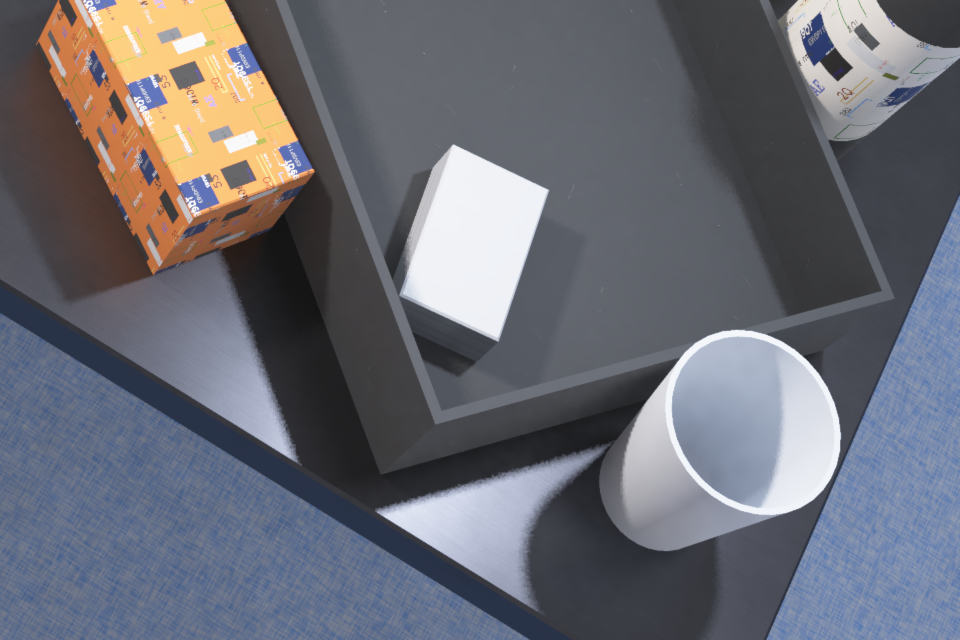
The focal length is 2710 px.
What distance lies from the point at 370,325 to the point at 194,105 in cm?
13.0

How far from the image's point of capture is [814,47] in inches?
53.33

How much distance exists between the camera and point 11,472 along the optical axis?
6.596 feet

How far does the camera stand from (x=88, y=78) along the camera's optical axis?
4.134 feet

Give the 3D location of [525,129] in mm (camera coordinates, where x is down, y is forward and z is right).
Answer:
(-97, 1380, 23)

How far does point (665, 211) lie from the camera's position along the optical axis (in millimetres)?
1393

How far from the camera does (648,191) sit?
1.394 metres

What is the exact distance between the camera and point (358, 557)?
2088 mm

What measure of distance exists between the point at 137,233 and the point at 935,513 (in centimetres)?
117.5

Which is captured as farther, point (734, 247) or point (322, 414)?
point (734, 247)

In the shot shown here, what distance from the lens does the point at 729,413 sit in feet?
4.317

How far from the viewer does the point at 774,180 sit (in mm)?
1397

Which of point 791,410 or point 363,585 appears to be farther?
point 363,585

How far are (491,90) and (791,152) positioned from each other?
0.511ft

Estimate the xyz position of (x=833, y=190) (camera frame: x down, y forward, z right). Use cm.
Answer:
(-6.5, 135.3, 17.6)

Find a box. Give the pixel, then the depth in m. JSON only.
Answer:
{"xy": [175, 121], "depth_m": 1.229}

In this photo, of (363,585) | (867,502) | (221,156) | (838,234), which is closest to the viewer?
(221,156)

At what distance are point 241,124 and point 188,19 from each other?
0.056m
